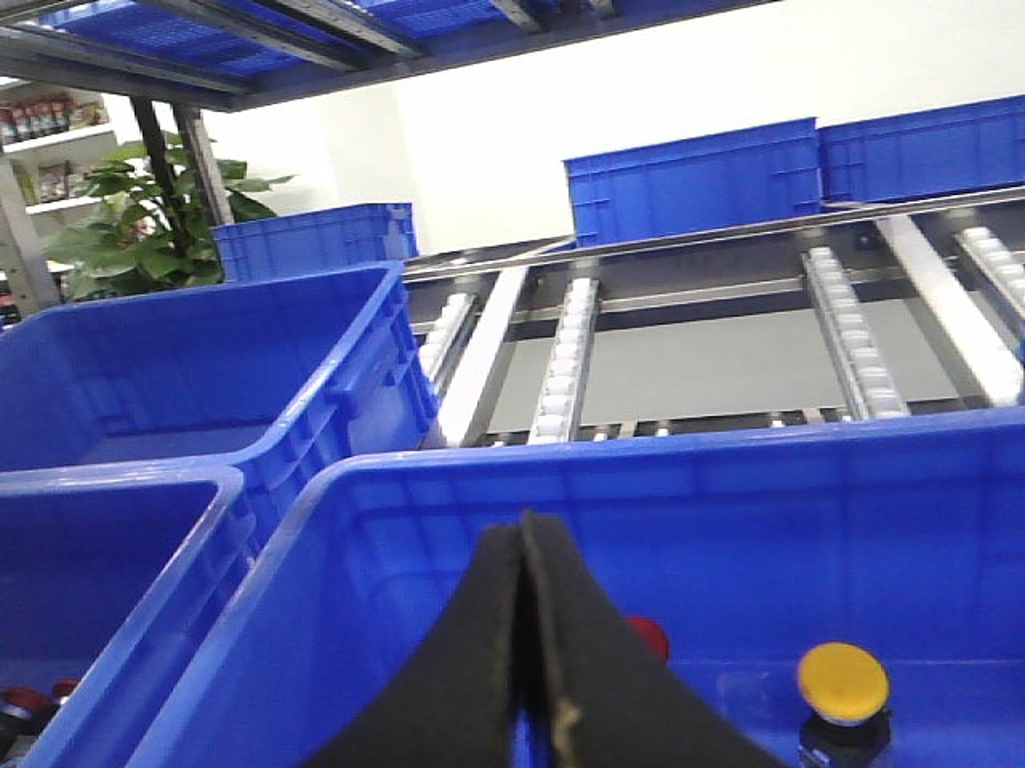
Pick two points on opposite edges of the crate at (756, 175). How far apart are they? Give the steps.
Actual size ≈ 41.6 cm
Edges: (573, 203), (816, 165)
Size in the image = √((816 - 573)² + (203 - 165)²) = 246 px
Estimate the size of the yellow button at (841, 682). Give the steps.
Actual size ≈ 3.8 cm
Edges: (814, 709), (870, 654)
Size in the image = √((870 - 814)² + (709 - 654)²) = 78 px
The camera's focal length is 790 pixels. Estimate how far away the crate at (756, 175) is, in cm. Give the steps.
Depth = focal length · actual size / size in the image = 790 · 41.6 / 246 = 133.6 cm
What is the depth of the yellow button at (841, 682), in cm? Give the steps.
Depth = focal length · actual size / size in the image = 790 · 3.8 / 78 = 38.5 cm
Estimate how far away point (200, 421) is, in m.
0.882
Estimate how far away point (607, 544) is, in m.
0.443
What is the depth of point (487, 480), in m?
0.436
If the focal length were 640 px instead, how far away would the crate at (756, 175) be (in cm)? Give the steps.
Depth = focal length · actual size / size in the image = 640 · 41.6 / 246 = 108.2 cm
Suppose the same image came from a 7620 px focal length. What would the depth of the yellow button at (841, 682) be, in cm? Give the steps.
Depth = focal length · actual size / size in the image = 7620 · 3.8 / 78 = 371.2 cm
